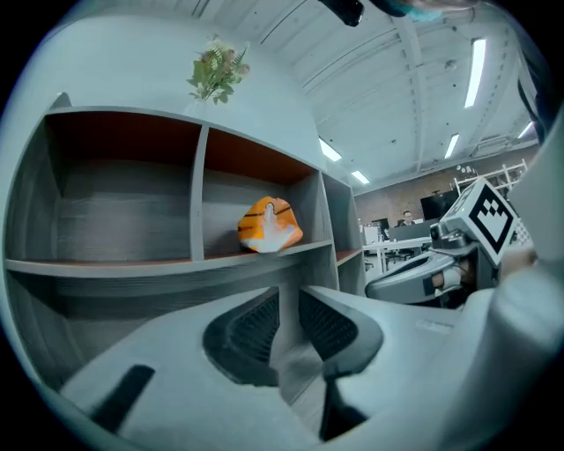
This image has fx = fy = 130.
I need to know: is pixel (196,220) nearer the camera than pixel (349,134) is?
(1) Yes
(2) No
1
Tell me the distance from the viewpoint to pixel (195,173).
(1) 4.6 centimeters
(2) 8.4 centimeters
(3) 2.6 centimeters
(4) 15.1 centimeters
4
How distant is pixel (293,302) from pixel (195,173)?
(1) 24.2 centimeters
(2) 41.4 centimeters
(3) 70.8 centimeters
(4) 121.2 centimeters
2
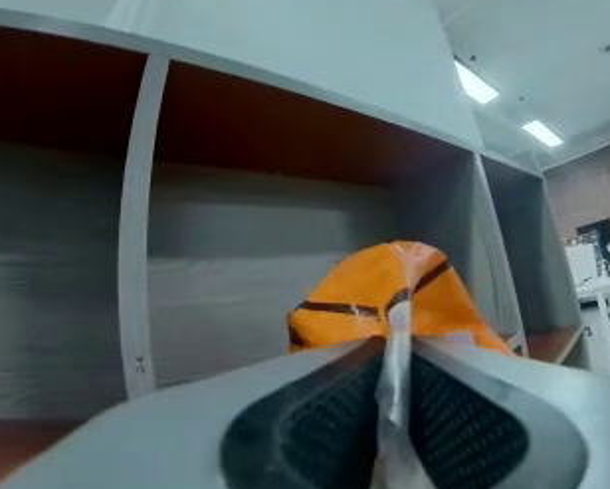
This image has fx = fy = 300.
I need to know: is pixel (470,54) nearer the camera than pixel (508,385) is?
(1) No
(2) Yes
1
Tell me the distance from the viewpoint to pixel (135,216).
(1) 12.5 centimeters
(2) 22.3 centimeters
1
How distant is pixel (276,56) from pixel (135,216)?
(1) 30.8 centimeters
(2) 16.5 centimeters
1
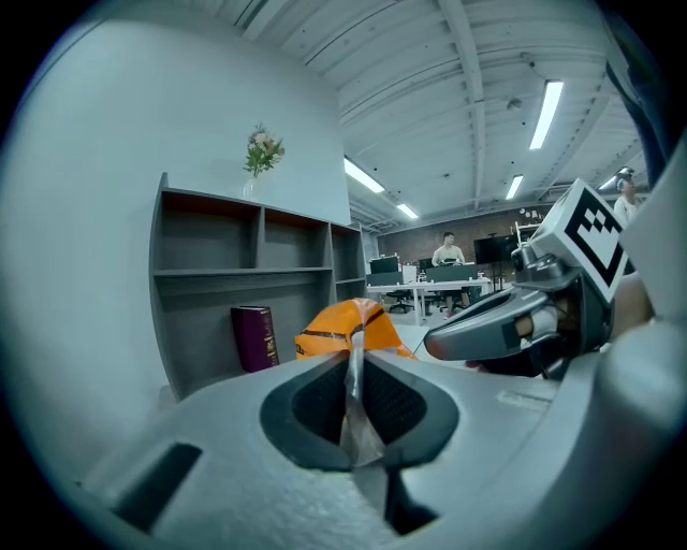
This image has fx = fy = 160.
I need to know: is pixel (389,233) nearer the camera than pixel (232,160) is?
(1) No
(2) Yes
1
Tell me the distance from the viewpoint to pixel (236,373).
(1) 28.6 centimeters
(2) 43.4 centimeters
2
How distant is pixel (232,160) from pixel (281,295)?
(1) 59.3 centimeters
(2) 38.1 centimeters
1
